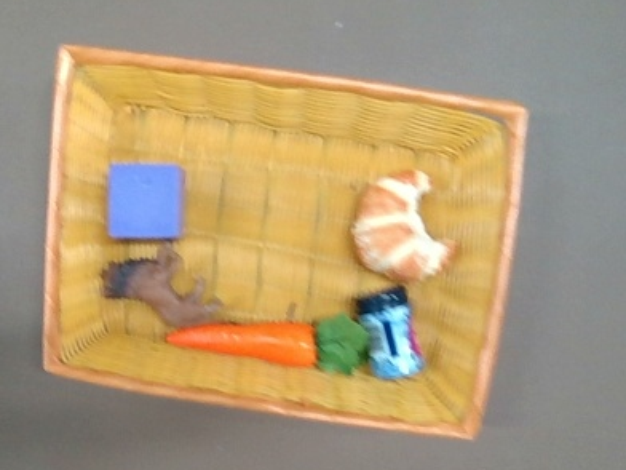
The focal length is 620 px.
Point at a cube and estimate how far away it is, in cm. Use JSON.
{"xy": [144, 192], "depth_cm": 52.9}
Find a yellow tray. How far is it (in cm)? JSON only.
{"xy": [280, 149], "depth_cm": 57.4}
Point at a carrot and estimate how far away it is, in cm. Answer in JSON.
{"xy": [272, 341], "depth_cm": 57.1}
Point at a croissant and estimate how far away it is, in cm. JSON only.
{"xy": [396, 248], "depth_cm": 53.6}
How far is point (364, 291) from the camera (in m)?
0.587
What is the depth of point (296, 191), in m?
0.578
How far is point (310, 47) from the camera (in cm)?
56.4
